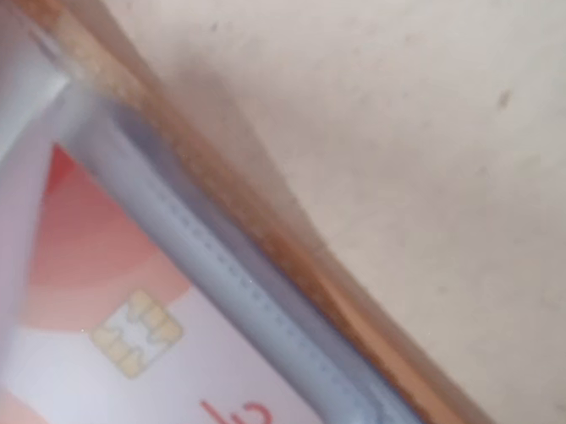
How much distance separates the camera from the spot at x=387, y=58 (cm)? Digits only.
7.9
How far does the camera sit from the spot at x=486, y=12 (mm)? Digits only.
77
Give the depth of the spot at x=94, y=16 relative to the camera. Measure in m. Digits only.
0.083
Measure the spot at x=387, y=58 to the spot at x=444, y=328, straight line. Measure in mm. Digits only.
34
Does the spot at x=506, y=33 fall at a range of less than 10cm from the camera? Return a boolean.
true
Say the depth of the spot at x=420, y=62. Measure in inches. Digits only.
3.1
